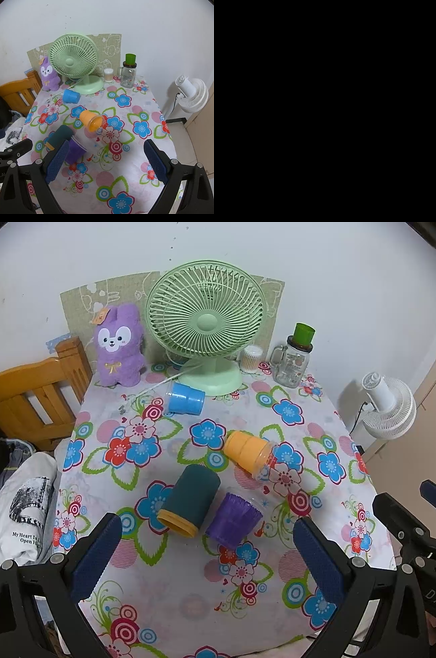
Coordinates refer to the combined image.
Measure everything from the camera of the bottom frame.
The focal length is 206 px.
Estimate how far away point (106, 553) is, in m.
0.09
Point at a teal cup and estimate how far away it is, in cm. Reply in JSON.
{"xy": [191, 501], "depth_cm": 30.3}
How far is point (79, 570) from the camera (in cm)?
6.2
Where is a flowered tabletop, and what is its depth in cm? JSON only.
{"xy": [171, 591], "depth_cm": 27.1}
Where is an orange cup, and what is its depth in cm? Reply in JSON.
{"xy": [248, 454], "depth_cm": 34.8}
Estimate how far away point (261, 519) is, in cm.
34.3
